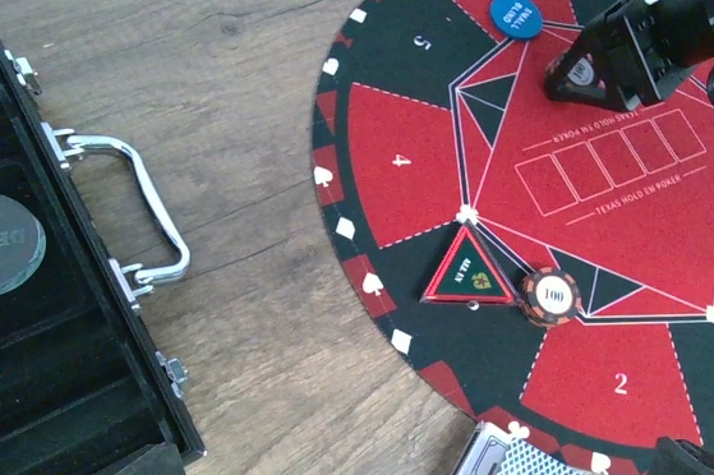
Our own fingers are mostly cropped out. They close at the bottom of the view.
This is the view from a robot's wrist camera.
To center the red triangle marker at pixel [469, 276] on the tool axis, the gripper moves 37 millimeters right and 63 millimeters down.
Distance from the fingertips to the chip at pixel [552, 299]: 262 millimeters.
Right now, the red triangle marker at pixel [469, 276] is 251 millimeters from the gripper tips.
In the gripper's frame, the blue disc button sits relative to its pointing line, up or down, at 108 millimeters up.
